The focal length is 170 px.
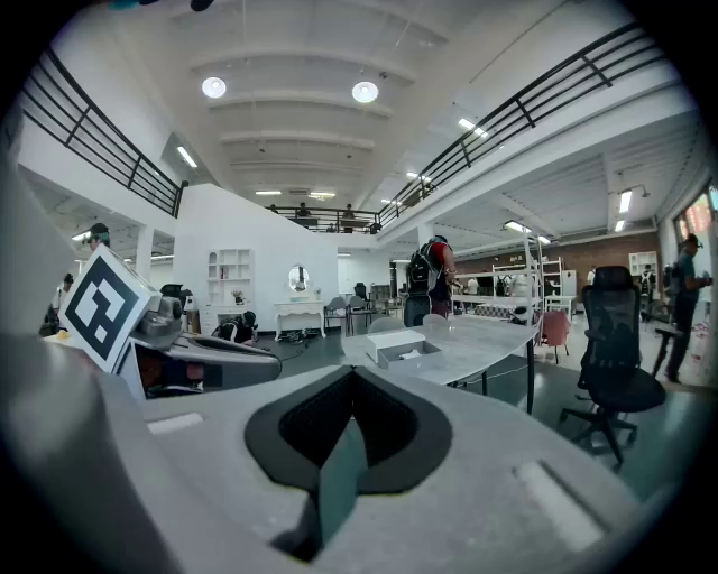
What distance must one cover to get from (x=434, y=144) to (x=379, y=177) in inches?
85.60

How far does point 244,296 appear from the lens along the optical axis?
3.178 metres

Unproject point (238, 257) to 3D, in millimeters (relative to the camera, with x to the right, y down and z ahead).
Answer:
(-2494, -568, 3136)

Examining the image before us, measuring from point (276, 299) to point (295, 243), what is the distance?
1.296 metres

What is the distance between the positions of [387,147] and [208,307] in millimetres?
6350

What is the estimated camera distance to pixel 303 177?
6151mm

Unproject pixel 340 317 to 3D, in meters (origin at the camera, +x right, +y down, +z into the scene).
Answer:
(-0.334, 0.698, 3.451)

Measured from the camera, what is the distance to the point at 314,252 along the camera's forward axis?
3740 mm

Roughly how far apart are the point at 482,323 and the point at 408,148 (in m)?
4.749

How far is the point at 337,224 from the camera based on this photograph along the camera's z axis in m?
5.528

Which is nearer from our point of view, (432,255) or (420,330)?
(420,330)

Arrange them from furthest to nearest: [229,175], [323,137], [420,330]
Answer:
[229,175], [323,137], [420,330]

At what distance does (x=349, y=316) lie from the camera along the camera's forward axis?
346.0 cm

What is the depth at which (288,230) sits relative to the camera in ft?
11.599

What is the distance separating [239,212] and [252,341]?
275.4cm

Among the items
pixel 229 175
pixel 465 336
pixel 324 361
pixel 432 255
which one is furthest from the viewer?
pixel 229 175

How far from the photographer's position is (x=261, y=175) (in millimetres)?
5649

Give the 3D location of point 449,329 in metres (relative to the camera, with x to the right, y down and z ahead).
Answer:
(0.649, 0.315, 1.081)

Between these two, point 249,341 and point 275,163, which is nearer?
point 249,341

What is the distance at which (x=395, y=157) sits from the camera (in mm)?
4322

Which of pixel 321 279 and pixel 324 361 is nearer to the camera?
pixel 324 361

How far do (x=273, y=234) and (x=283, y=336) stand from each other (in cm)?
218.0

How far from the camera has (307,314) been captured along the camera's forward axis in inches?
135.21
